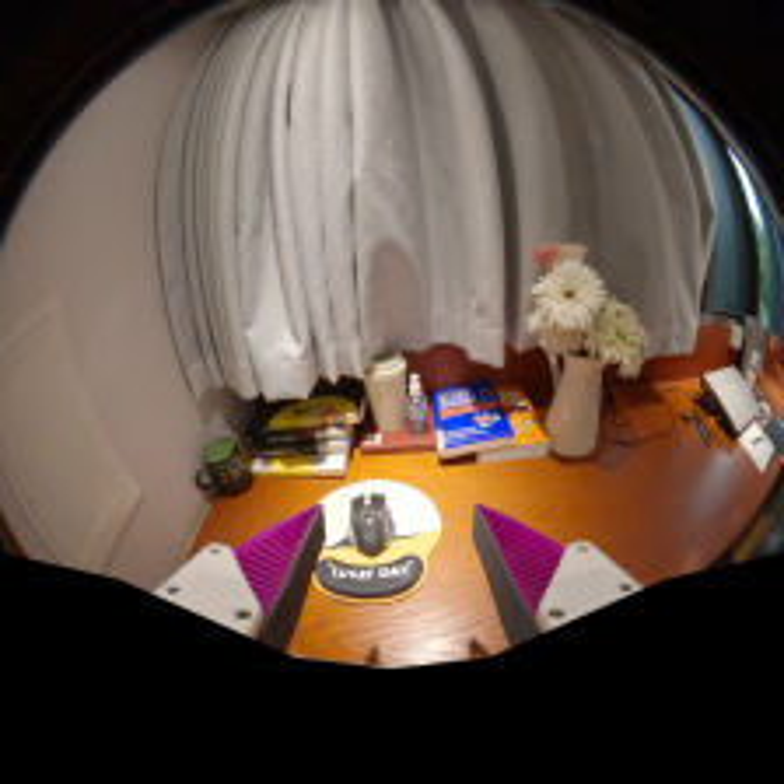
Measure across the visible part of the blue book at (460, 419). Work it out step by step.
True size ~ 13.8 cm
Edges: (437, 424), (502, 411)
Size in pixels = sqrt((502 - 437)**2 + (424 - 411)**2) = 66 px
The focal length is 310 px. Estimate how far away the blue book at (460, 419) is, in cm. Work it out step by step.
Depth = focal length * true size / size in pixels = 310 * 13.8 / 66 = 64.8 cm
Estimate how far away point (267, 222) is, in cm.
40.7
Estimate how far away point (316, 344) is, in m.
0.50
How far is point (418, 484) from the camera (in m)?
0.55
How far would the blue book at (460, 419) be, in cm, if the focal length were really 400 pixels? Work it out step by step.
Depth = focal length * true size / size in pixels = 400 * 13.8 / 66 = 83.6 cm
